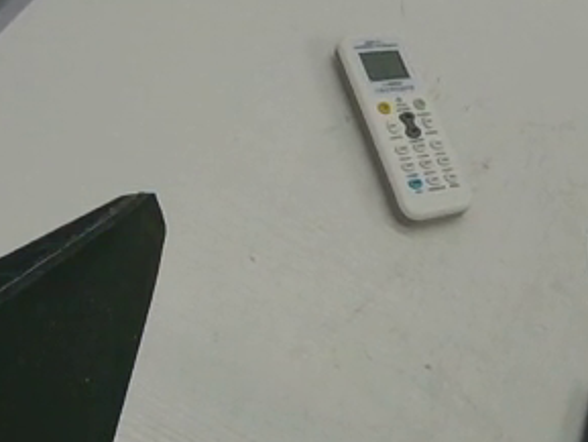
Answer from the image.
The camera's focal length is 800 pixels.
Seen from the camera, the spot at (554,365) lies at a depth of 456 mm.
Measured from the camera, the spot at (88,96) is 454 mm away.
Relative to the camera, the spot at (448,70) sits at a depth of 538 mm.
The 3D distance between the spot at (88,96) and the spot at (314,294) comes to 165 mm.
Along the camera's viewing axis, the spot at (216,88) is 480 mm out.
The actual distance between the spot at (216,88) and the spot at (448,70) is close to 165 mm.
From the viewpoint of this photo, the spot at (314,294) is 436 mm away.
